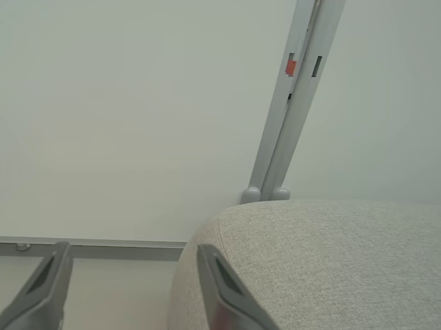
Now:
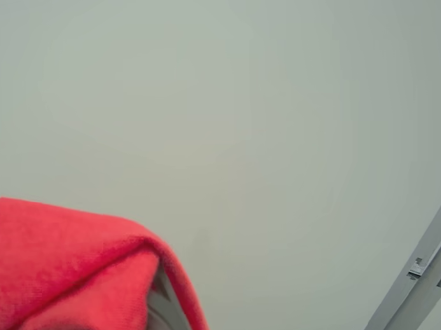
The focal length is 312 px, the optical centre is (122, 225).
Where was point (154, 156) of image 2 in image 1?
[24, 16]
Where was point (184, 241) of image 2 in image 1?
[84, 103]
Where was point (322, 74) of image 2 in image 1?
out of view
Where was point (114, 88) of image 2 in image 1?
out of view
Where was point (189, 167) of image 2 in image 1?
[63, 18]
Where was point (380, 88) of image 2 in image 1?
out of view
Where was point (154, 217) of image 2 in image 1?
[48, 87]
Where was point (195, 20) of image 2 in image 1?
out of view
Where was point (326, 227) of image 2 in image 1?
[208, 47]
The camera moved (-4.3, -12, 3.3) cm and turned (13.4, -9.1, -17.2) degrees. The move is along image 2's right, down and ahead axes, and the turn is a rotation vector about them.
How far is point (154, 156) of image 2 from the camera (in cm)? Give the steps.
Match in image 1: (24, 16)
Lens distortion: too large to triangulate
Estimated depth ≈ 57.2 cm
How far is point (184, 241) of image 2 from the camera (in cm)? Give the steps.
Match in image 1: (84, 103)
Lens distortion: small
Corrected for the turn = (84, 103) rotated by (-13.4, 9.1, 17.2) degrees = (159, 182)
Disparity in y = 182 - 241 = -59 px
Pixels from centre = 182 - 225 = -43 px
Depth = (focal length * move down - pixels from centre * move ahead) / disparity = (312 * (-12) - (-43) * 3.3) / (-59) = (-3744 - (-141.9)) / (-59) = -3602.1 / (-59) = 61.1 cm
